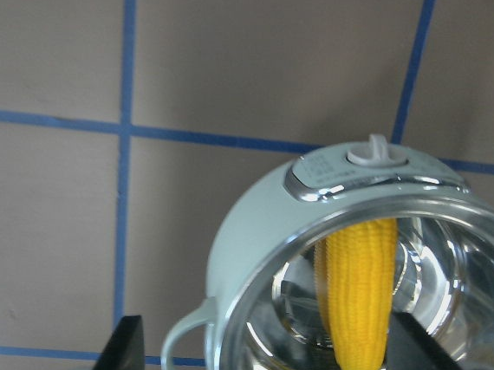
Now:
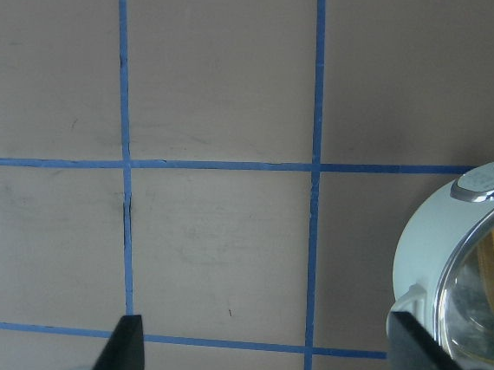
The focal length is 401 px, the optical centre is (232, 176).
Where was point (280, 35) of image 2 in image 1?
out of view
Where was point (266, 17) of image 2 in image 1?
out of view
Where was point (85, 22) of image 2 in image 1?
out of view
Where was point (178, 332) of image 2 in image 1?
out of view
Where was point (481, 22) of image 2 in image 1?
out of view
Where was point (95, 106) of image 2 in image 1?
out of view
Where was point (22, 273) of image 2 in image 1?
out of view
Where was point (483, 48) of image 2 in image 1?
out of view
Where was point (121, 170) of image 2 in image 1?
out of view
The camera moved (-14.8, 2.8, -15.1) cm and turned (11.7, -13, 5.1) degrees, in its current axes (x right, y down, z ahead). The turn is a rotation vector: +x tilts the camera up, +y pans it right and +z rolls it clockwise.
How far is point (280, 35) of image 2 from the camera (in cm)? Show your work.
Match in image 1: out of view, so can't triangulate
Depth ≈ 47.7 cm
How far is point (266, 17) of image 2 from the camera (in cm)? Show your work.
Match in image 1: out of view, so can't triangulate
Depth ≈ 47.6 cm
